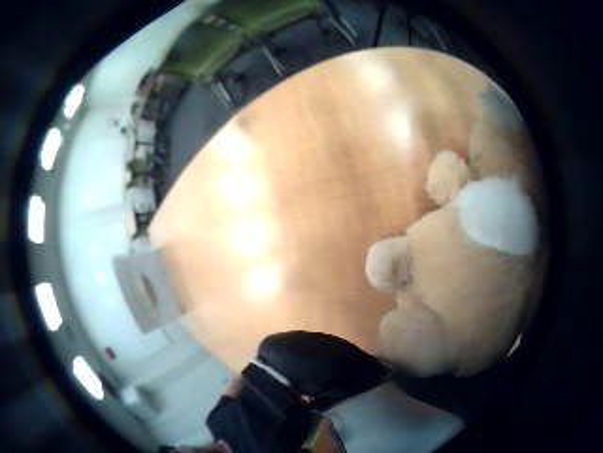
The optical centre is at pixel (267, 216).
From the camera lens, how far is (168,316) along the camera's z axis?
0.330 meters

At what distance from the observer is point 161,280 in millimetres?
343

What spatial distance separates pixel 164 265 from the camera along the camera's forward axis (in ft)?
1.190

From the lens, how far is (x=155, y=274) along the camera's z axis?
334 mm

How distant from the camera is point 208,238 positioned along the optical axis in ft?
0.648

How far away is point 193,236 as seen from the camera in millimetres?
225

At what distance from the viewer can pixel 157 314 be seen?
0.305 meters

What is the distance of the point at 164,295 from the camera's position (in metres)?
0.340

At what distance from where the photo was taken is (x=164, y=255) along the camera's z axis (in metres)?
0.362
